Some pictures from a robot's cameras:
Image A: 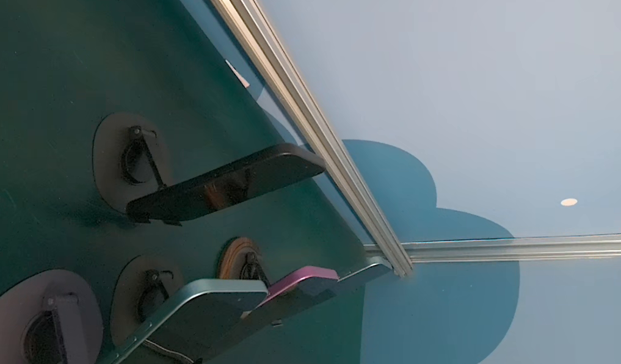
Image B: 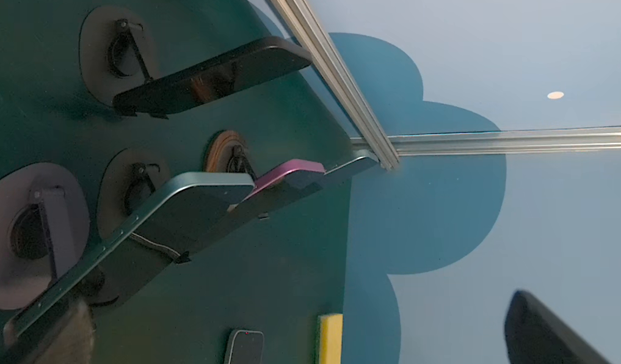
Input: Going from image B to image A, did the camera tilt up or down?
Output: up
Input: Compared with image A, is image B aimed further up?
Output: no
